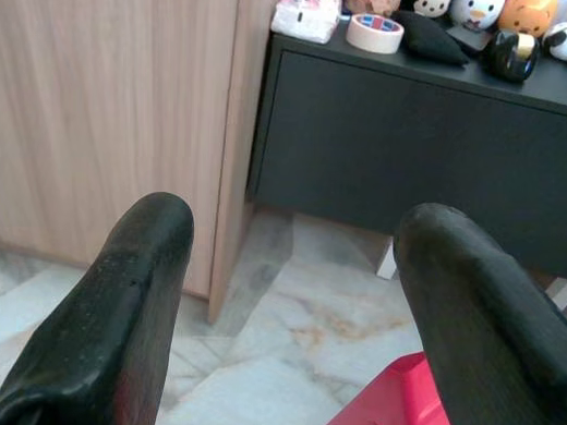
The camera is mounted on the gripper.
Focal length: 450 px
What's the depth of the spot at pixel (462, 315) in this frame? Roughly 78 mm from the viewpoint.
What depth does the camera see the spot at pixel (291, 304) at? Roughly 1066 mm from the viewpoint.
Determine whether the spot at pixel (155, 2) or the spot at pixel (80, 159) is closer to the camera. It's the spot at pixel (155, 2).
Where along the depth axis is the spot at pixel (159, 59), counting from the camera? It's about 596 mm away.
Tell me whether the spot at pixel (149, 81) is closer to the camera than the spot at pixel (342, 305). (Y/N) Y
